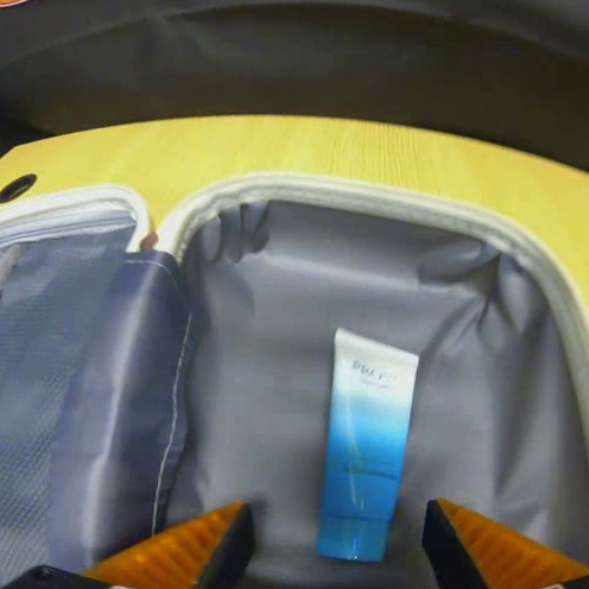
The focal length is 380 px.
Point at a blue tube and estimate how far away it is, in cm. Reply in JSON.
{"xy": [373, 367], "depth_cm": 18.8}
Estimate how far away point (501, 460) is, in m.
0.175
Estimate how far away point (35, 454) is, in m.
0.115
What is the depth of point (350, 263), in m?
0.214
